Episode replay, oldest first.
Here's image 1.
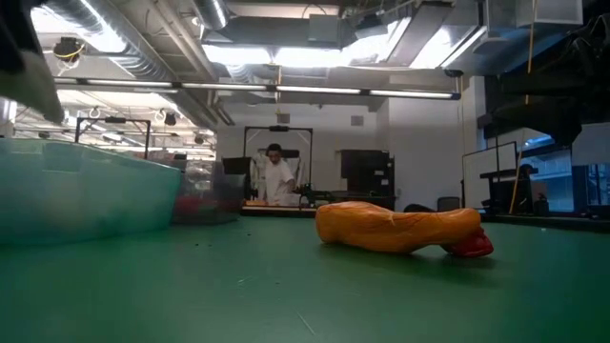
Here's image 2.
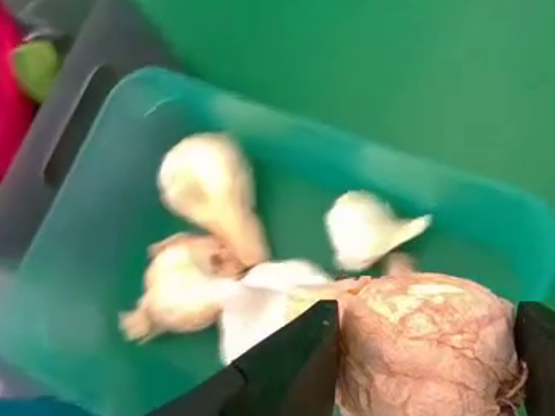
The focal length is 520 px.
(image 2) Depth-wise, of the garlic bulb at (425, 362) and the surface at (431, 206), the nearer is the garlic bulb at (425, 362).
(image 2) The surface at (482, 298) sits 9.2 cm from the camera.
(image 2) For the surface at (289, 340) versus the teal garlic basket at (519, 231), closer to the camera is the surface at (289, 340).
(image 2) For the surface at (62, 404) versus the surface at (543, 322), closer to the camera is the surface at (543, 322).
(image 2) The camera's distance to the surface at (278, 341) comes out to 8.3 cm.
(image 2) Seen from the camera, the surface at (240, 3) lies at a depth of 29.6 cm.
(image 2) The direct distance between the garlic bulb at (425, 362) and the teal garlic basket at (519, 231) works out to 14.0 cm.
